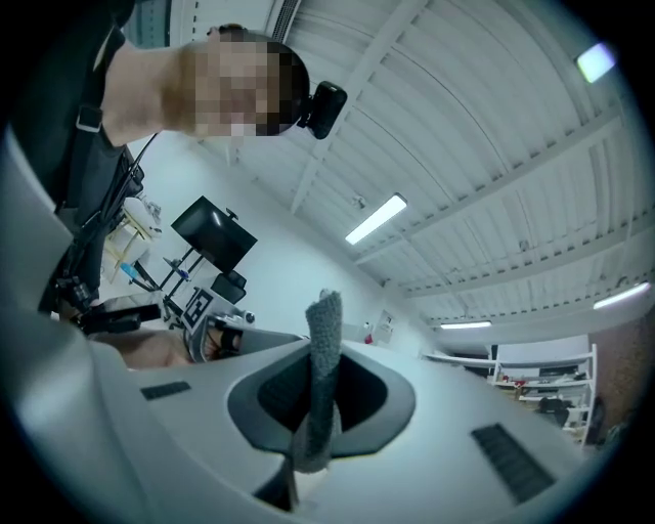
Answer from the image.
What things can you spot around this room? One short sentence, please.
I can see a person with a device on their head, a black screen on a stand, white shelves, ceiling lights and an upright grey textured piece.

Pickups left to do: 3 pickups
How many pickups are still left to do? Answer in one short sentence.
There are 3 pickups left to do.

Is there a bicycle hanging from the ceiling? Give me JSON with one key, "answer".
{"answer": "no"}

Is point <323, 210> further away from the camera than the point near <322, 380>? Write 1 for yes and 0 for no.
1

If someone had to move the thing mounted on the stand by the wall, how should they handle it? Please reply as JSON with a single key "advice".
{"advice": "Hold the black screen by its edges with both hands, keep the stand steady, and avoid pressing on the front."}

